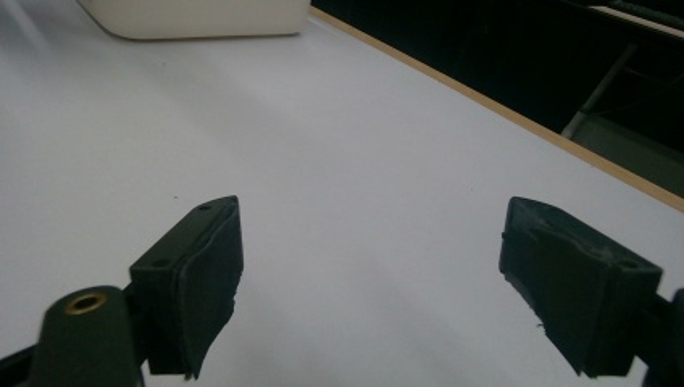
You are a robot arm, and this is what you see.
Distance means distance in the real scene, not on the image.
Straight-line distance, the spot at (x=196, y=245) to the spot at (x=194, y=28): 374 mm.
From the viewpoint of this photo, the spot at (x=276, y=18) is 425 mm away.
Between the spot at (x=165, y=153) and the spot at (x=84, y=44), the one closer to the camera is the spot at (x=165, y=153).
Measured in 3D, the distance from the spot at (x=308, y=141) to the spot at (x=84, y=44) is 234 mm.
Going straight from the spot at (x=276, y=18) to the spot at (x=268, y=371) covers 405 mm.
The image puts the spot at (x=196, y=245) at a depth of 70 mm.
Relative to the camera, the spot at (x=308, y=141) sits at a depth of 279 mm.
